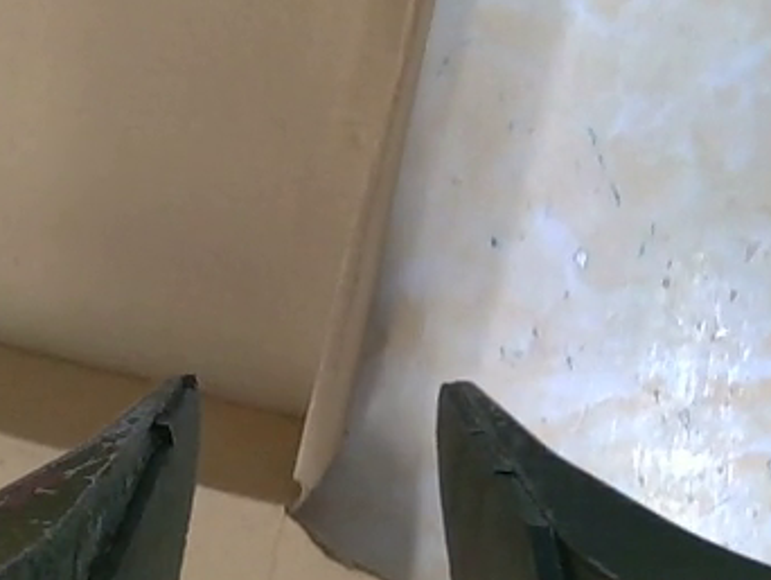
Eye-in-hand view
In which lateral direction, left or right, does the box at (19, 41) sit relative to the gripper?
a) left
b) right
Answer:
a
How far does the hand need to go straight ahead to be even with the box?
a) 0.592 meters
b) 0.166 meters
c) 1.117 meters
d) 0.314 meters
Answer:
b
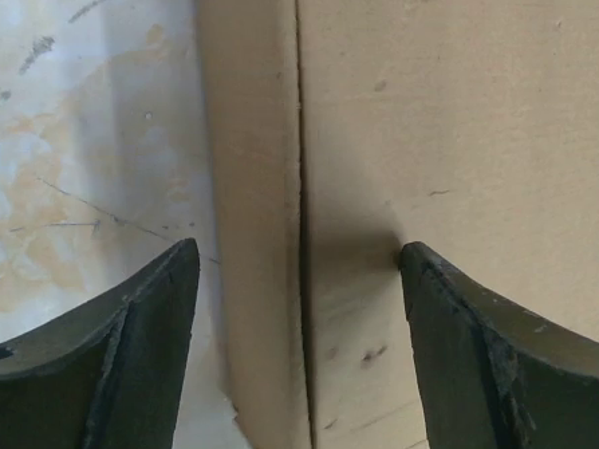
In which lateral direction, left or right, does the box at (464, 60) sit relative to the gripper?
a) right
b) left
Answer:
a
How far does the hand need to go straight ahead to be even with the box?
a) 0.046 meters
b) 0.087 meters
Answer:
a
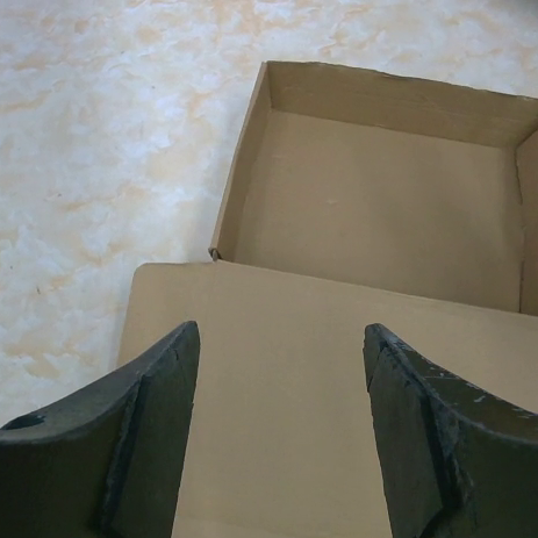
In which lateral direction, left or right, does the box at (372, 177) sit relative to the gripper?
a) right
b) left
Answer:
a
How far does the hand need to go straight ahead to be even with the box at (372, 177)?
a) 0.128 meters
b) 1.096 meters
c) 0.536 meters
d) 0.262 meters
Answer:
d
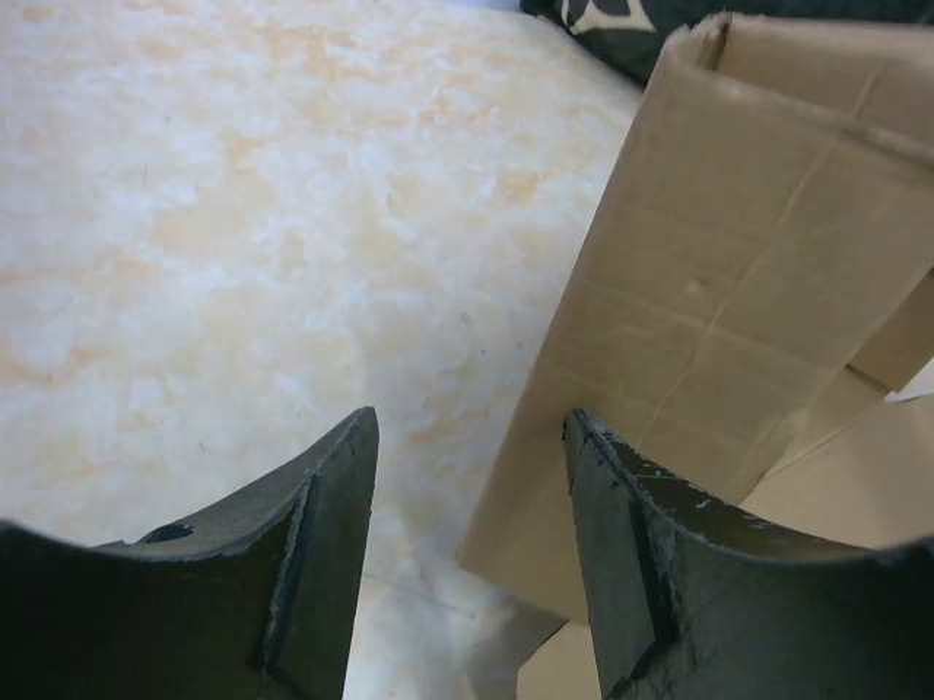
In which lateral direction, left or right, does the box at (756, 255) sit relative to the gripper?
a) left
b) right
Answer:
b
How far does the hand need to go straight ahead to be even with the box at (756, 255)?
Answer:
0.011 meters.
